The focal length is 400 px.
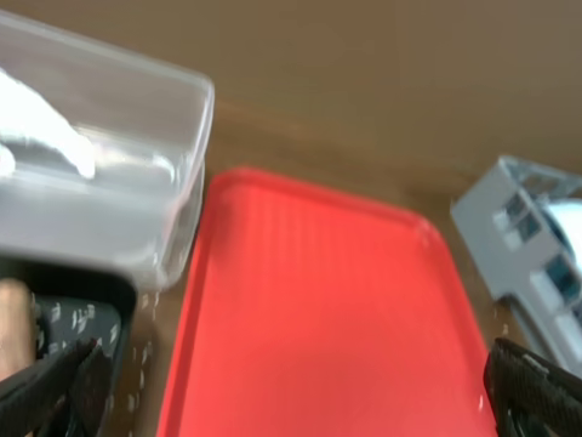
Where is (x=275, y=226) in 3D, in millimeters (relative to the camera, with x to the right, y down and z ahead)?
(-16, 9, 432)

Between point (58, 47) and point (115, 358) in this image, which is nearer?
point (115, 358)

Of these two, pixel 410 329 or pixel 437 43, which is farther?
pixel 437 43

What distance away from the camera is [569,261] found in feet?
1.318

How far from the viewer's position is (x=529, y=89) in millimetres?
568

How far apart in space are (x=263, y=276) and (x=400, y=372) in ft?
0.507

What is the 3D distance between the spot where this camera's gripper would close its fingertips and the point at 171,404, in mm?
212

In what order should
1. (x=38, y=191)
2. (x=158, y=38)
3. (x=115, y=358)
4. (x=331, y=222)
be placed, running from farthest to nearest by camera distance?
(x=158, y=38) > (x=331, y=222) > (x=38, y=191) > (x=115, y=358)

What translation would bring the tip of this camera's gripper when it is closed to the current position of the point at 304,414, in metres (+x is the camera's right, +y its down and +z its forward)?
(0.010, 0.117, 0.207)

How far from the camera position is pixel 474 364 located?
386 millimetres

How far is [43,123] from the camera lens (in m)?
0.383

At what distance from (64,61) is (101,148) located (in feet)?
0.294

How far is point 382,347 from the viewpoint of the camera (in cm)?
37.0

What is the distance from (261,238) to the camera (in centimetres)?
41.3

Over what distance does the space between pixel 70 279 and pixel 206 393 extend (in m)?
0.130

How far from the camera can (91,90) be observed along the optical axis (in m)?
0.396

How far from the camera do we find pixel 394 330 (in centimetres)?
38.8

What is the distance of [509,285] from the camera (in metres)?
0.457

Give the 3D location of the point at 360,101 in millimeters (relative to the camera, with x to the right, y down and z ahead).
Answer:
(103, -173, 580)

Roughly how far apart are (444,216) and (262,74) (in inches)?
12.95

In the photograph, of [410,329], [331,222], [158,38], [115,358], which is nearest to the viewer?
[115,358]

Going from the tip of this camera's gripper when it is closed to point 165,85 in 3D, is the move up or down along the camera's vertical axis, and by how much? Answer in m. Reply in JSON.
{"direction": "up", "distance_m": 0.165}

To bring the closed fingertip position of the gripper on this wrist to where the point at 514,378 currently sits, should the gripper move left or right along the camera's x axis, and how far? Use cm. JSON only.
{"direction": "right", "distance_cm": 4.6}

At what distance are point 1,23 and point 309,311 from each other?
14.91 inches

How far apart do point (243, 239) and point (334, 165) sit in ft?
0.701

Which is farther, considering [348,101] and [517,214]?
[348,101]

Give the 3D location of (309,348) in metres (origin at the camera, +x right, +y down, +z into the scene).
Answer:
(0.016, 0.114, 0.343)
